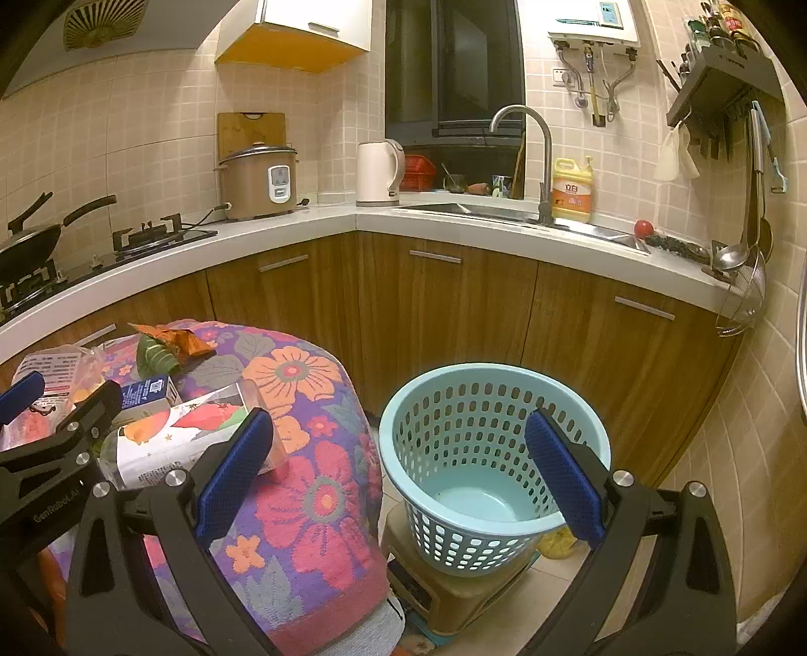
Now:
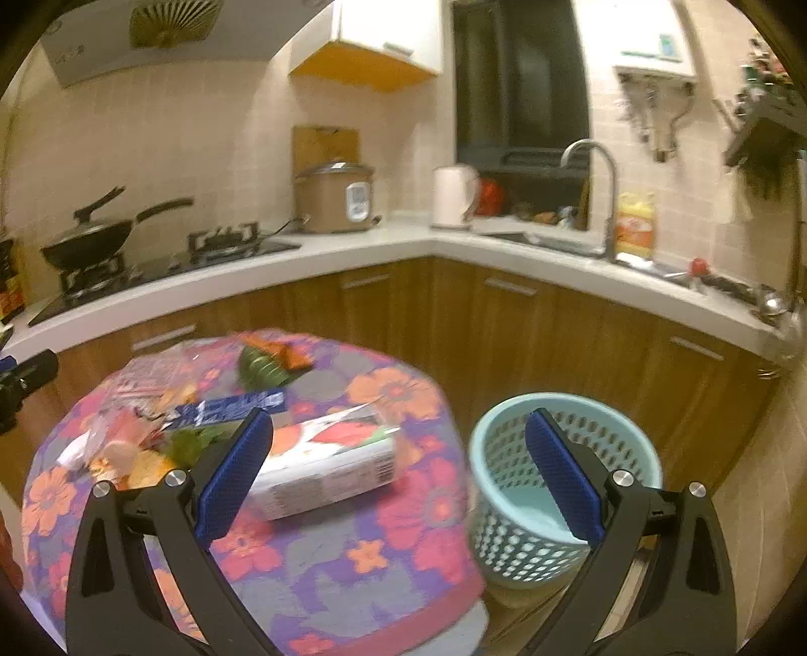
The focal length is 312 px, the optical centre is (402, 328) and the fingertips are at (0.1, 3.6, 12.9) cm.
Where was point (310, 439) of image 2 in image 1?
[174, 424]
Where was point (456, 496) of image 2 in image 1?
[343, 486]
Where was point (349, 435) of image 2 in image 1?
[209, 418]
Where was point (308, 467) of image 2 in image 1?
[169, 454]
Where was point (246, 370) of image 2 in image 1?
[144, 360]
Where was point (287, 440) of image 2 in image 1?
[155, 426]
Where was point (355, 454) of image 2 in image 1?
[213, 439]
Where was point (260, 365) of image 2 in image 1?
[152, 353]
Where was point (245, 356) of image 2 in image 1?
[142, 346]
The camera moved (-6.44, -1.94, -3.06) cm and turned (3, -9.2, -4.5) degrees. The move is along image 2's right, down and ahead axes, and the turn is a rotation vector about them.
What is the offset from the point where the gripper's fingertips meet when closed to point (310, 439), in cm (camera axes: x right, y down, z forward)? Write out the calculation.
Same point in image 1: (174, 424)
Lens distortion: too large to triangulate
Estimated depth ~ 21.1 cm
Right of the camera ~ -6.7 cm
Down from the camera ~ 8.2 cm
Offset = (right, down, depth) - fingertips = (-6.7, 8.2, 21.1) - (0.1, 3.6, 12.9) = (-6.8, 4.6, 8.2) cm
Between the fingers? no
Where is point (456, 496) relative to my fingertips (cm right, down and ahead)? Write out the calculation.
Same point in image 1: (343, 486)
Lens distortion: too large to triangulate
Estimated depth ~ 23.5 cm
Right of the camera ~ 4.6 cm
Down from the camera ~ 14.3 cm
Offset = (right, down, depth) - fingertips = (4.6, 14.3, 23.5) - (0.1, 3.6, 12.9) = (4.5, 10.7, 10.6) cm
Between the fingers? no
